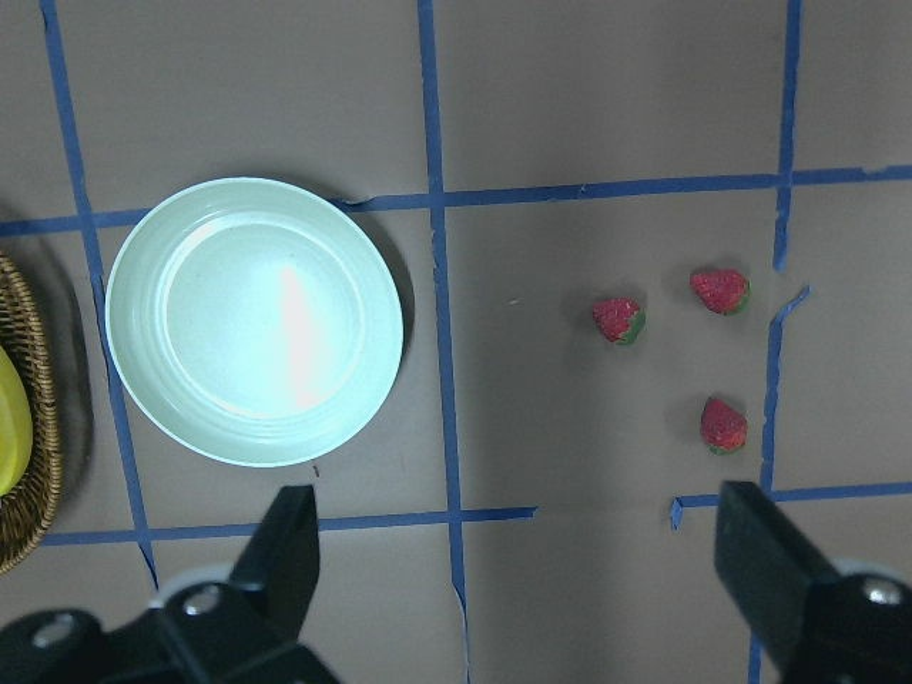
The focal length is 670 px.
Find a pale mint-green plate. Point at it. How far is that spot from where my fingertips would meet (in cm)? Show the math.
Where the fingertips would meet: pixel (515, 501), depth ≈ 15.9 cm
Pale mint-green plate: pixel (254, 321), depth ≈ 46.5 cm
Ahead = object depth − fingertip depth = 46.5 − 15.9 = 30.6 cm
Right of the fingertips ≈ -16.0 cm
Down from the fingertips ≈ -5.1 cm
Distance = √(ahead² + right² + down²) = √(30.6² + (-16.0)² + (-5.1)²) = 34.9 cm
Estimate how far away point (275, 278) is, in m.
0.458
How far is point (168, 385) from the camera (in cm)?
46.8
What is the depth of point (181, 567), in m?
0.513
